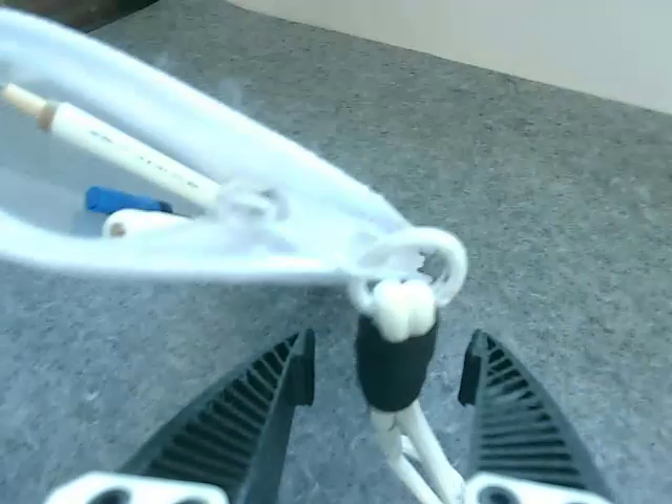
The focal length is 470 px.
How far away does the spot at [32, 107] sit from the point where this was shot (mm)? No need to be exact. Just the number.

132

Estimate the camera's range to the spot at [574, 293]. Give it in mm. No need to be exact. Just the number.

256

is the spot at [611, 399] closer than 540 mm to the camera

Yep

